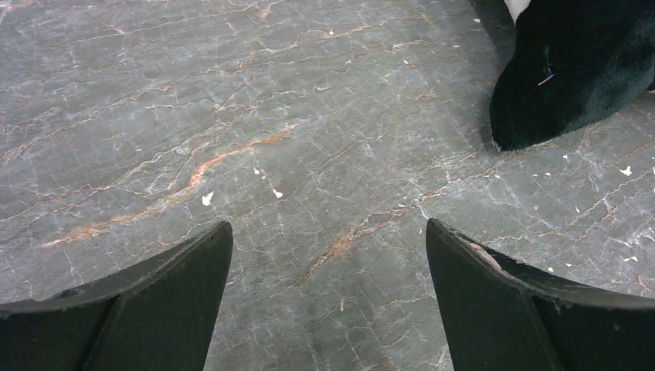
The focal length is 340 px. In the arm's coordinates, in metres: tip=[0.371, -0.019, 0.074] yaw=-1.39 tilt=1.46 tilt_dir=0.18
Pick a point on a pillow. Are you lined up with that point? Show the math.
Pillow: at (578, 69)
Where the gripper would land if lowered straight down: (327, 275)
Offset right in the image ≈ 0.162 m
Offset up in the image ≈ 0.112 m
Image right, in the arm's axes = (cos(yaw), sin(yaw)) = (cos(-1.39), sin(-1.39)) = (0.180, -0.984)
Image up, in the arm's axes = (-sin(yaw), cos(yaw)) = (0.984, 0.180)
Move = offset right × image right + offset up × image up = 0.162 × (0.180, -0.984) + 0.112 × (0.984, 0.180) = (0.139, -0.139) m
Target = tip + move = (0.371, -0.019) + (0.139, -0.139) = (0.510, -0.158) m
Distance to move = √(0.139² + (-0.139)²) = 0.197 m
Lined up (within 0.02 m)? 0.197 ≥ 0.02, so no
